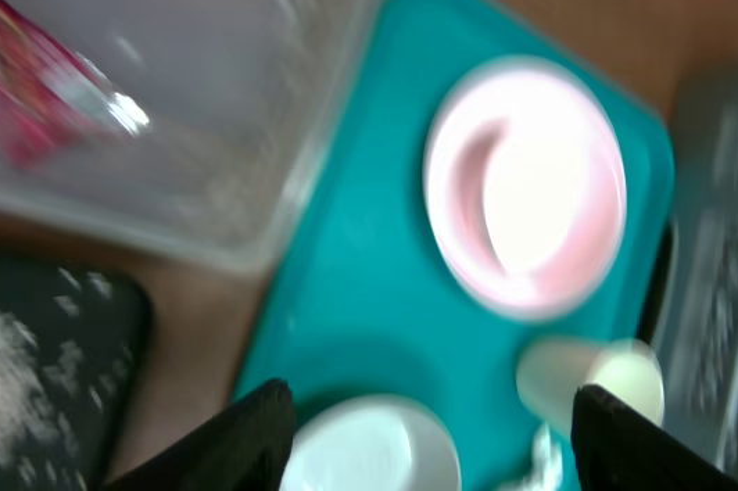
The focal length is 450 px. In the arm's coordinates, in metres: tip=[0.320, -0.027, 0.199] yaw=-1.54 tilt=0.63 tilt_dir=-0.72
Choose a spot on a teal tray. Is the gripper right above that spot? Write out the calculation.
Teal tray: pixel (373, 326)
Spot straight below the gripper: (286, 293)
Offset right in the image ≈ 0.058 m
Offset up in the image ≈ -0.025 m
Image right, in the arm's axes = (cos(yaw), sin(yaw)) = (cos(-1.54), sin(-1.54)) = (0.031, -1.000)
Image up, in the arm's axes = (-sin(yaw), cos(yaw)) = (1.000, 0.031)
Move = offset right · image right + offset up · image up = 0.058 · (0.031, -1.000) + (-0.025) · (1.000, 0.031) = (-0.023, -0.059) m
New position = tip + move = (0.320, -0.027) + (-0.023, -0.059) = (0.297, -0.086) m
Length of the move = √((-0.023)² + (-0.059)²) = 0.063 m
Lined up (within 0.02 m)? 0.063 ≥ 0.02, so no
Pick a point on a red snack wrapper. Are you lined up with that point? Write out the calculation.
Red snack wrapper: pixel (56, 103)
Spot straight below the gripper: (286, 293)
Offset right in the image ≈ -0.115 m
Offset up in the image ≈ 0.103 m
Image right, in the arm's axes = (cos(yaw), sin(yaw)) = (cos(-1.54), sin(-1.54)) = (0.031, -1.000)
Image up, in the arm's axes = (-sin(yaw), cos(yaw)) = (1.000, 0.031)
Move = offset right · image right + offset up · image up = -0.115 · (0.031, -1.000) + 0.103 · (1.000, 0.031) = (0.099, 0.118) m
New position = tip + move = (0.320, -0.027) + (0.099, 0.118) = (0.419, 0.091) m
Length of the move = √(0.099² + 0.118²) = 0.154 m
Lined up (within 0.02 m)? 0.154 ≥ 0.02, so no
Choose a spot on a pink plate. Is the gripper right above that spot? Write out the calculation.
Pink plate: pixel (525, 174)
Spot straight below the gripper: (286, 293)
Offset right in the image ≈ 0.179 m
Offset up in the image ≈ 0.087 m
Image right, in the arm's axes = (cos(yaw), sin(yaw)) = (cos(-1.54), sin(-1.54)) = (0.031, -1.000)
Image up, in the arm's axes = (-sin(yaw), cos(yaw)) = (1.000, 0.031)
Move = offset right · image right + offset up · image up = 0.179 · (0.031, -1.000) + 0.087 · (1.000, 0.031) = (0.093, -0.176) m
New position = tip + move = (0.320, -0.027) + (0.093, -0.176) = (0.413, -0.203) m
Length of the move = √(0.093² + (-0.176)²) = 0.199 m
Lined up (within 0.02 m)? 0.199 ≥ 0.02, so no
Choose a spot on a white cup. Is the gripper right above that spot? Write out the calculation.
White cup: pixel (568, 364)
Spot straight below the gripper: (286, 293)
Offset right in the image ≈ 0.180 m
Offset up in the image ≈ -0.051 m
Image right, in the arm's axes = (cos(yaw), sin(yaw)) = (cos(-1.54), sin(-1.54)) = (0.031, -1.000)
Image up, in the arm's axes = (-sin(yaw), cos(yaw)) = (1.000, 0.031)
Move = offset right · image right + offset up · image up = 0.180 · (0.031, -1.000) + (-0.051) · (1.000, 0.031) = (-0.045, -0.182) m
New position = tip + move = (0.320, -0.027) + (-0.045, -0.182) = (0.275, -0.209) m
Length of the move = √((-0.045)² + (-0.182)²) = 0.187 m
Lined up (within 0.02 m)? 0.187 ≥ 0.02, so no
